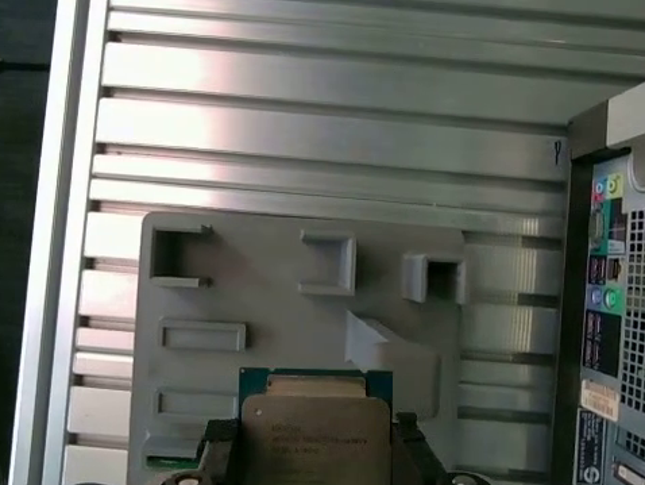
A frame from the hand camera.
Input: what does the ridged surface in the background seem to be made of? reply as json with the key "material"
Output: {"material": "metal"}
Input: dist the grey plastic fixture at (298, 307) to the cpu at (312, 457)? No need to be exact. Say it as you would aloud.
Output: Two hundred nine millimetres
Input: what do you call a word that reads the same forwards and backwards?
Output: it's called a palindrome.
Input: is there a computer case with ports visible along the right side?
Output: yes, part of a computer case with coloured ports shows on the right.
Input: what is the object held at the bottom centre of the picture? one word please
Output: cpu
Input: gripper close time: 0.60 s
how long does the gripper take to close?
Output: 0.60 s
